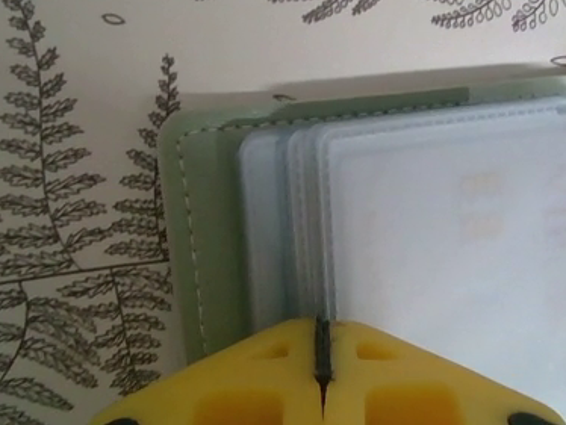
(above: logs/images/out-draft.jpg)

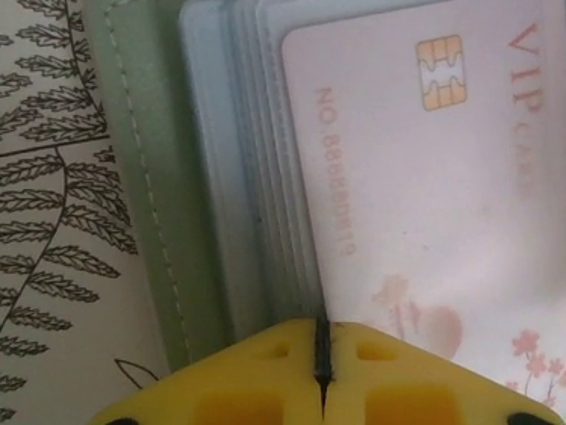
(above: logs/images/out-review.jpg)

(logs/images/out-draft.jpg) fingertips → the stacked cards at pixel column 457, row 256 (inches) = 1
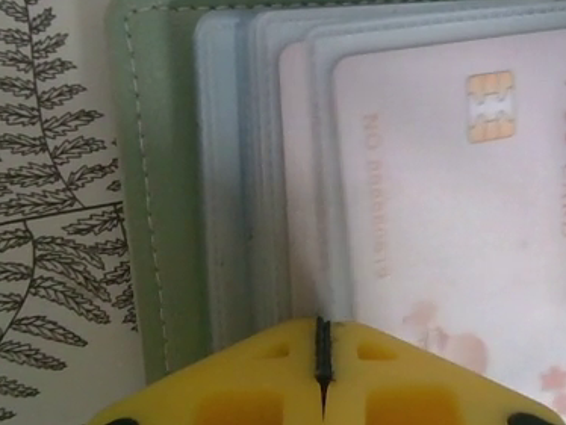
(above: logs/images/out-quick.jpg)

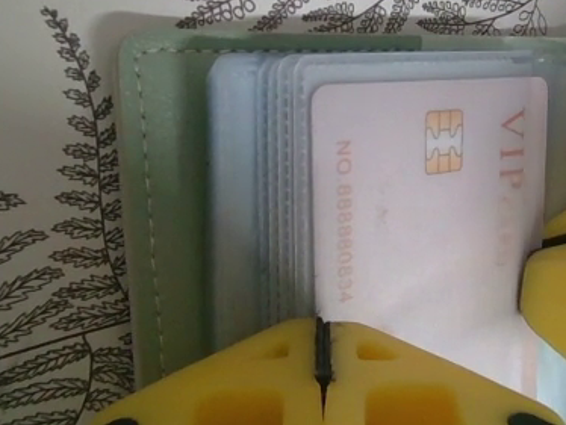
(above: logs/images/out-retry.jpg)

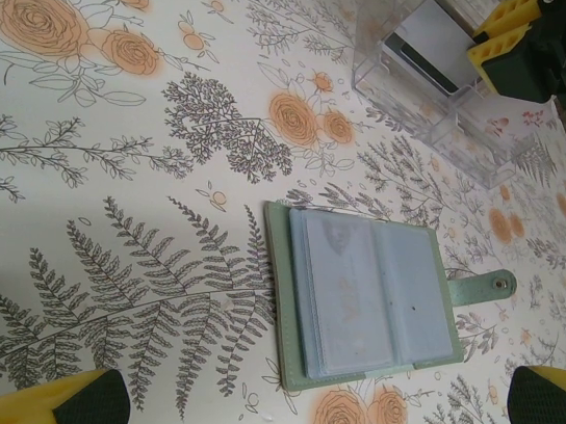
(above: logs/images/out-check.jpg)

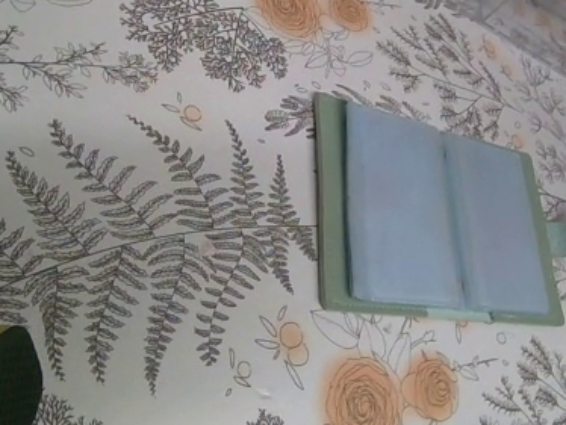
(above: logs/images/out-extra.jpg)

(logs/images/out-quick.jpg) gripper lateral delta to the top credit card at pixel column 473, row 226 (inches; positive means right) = 1
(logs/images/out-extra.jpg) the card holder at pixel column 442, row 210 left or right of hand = right
